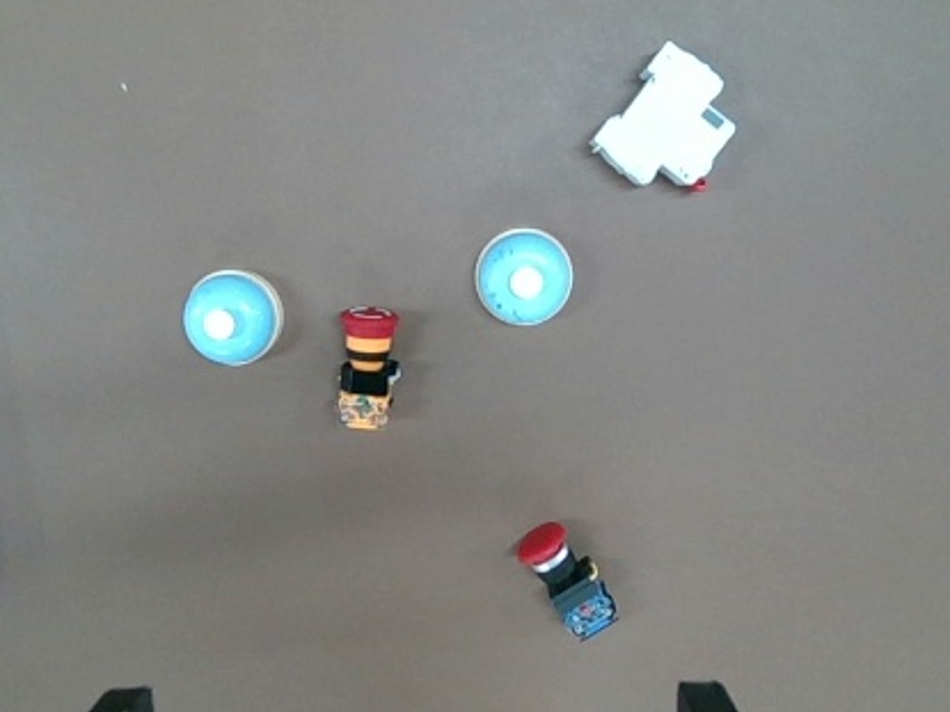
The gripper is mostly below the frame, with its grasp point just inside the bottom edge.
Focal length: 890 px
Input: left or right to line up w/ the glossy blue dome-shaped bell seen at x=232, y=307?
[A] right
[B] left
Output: B
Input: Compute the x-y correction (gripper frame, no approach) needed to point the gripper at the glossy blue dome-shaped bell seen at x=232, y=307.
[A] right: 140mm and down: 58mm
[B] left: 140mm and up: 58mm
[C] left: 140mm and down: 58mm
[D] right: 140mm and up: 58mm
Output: B
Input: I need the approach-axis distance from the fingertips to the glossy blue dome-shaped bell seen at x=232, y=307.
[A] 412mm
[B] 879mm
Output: A
